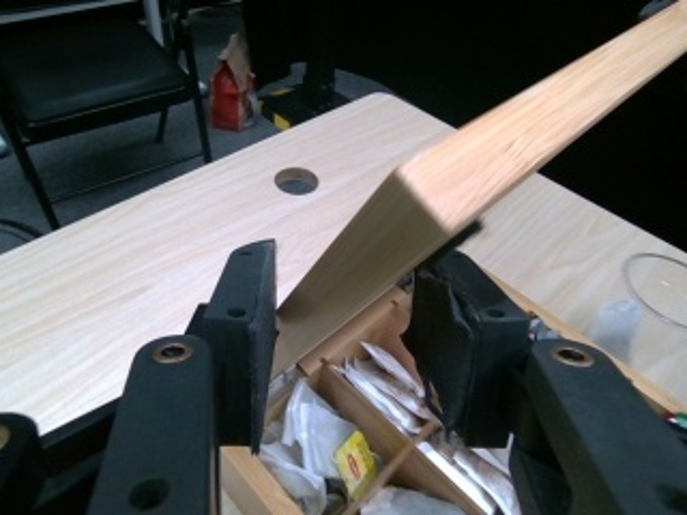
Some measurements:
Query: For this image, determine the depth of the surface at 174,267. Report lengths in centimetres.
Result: 41.5 cm.
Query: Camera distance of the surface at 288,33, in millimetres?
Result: 1619 mm.
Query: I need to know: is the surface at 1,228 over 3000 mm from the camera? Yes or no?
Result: No.
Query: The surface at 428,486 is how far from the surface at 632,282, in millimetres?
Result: 232 mm.
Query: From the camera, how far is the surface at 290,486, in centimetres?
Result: 23.7 cm.
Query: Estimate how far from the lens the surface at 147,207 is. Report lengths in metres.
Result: 0.464 m.
